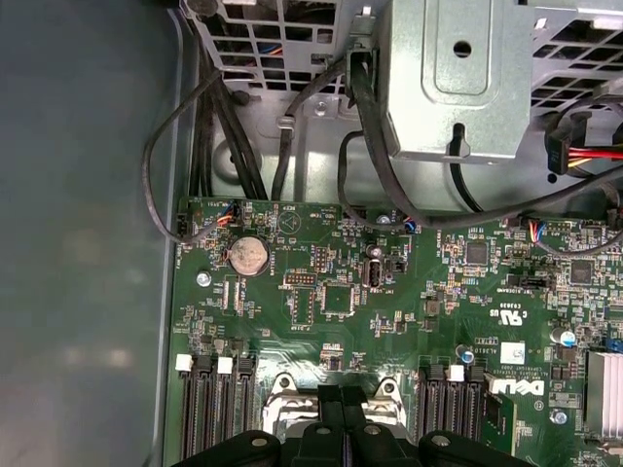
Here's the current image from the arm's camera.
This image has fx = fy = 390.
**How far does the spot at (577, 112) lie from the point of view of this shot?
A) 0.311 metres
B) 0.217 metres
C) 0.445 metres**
B) 0.217 metres

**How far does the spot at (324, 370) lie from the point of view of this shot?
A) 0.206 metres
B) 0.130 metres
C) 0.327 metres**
A) 0.206 metres

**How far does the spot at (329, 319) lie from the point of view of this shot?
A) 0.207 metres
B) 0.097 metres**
A) 0.207 metres

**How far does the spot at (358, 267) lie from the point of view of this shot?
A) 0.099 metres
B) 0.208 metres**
B) 0.208 metres

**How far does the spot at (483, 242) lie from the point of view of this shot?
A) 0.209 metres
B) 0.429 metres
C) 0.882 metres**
A) 0.209 metres

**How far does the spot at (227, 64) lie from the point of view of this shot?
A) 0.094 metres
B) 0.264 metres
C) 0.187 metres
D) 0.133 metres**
C) 0.187 metres

